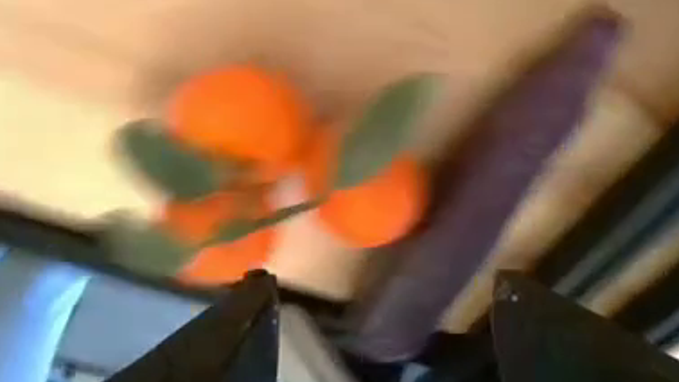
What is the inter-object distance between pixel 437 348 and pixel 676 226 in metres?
0.120

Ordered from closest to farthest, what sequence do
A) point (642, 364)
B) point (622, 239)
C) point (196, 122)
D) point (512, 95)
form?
point (642, 364) → point (196, 122) → point (512, 95) → point (622, 239)

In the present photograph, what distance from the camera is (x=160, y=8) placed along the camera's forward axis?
18.4 cm

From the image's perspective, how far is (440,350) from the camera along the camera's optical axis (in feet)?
0.904

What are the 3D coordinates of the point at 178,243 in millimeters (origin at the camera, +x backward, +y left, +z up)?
(-183, 51, -16)

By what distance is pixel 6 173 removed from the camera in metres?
0.238

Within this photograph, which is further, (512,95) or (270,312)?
(512,95)

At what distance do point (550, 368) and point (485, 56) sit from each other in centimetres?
12.6

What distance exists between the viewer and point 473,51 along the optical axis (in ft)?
0.613

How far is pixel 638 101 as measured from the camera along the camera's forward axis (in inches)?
7.67

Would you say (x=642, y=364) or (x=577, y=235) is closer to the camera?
(x=642, y=364)

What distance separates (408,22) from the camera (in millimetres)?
182

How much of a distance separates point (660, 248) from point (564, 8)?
0.104 m

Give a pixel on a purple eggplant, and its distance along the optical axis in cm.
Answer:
(485, 198), 18.9 cm

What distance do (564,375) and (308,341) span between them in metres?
0.184

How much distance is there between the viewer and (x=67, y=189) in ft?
0.794

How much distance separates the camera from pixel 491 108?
200mm

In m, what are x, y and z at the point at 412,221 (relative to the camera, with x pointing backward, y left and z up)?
(-0.188, -0.023, -0.010)
